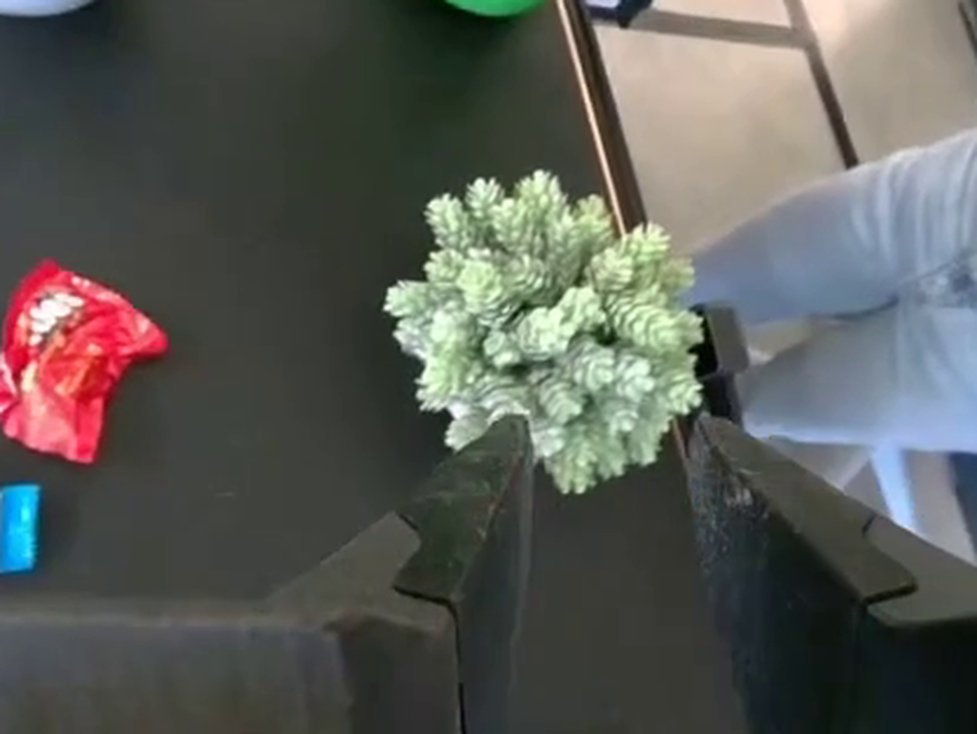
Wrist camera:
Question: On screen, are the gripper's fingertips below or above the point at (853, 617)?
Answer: above

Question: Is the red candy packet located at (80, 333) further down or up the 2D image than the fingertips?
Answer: up

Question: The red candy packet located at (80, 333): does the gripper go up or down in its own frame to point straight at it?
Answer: down

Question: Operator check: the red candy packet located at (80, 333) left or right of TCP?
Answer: left

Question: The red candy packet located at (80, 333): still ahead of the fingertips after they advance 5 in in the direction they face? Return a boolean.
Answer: true

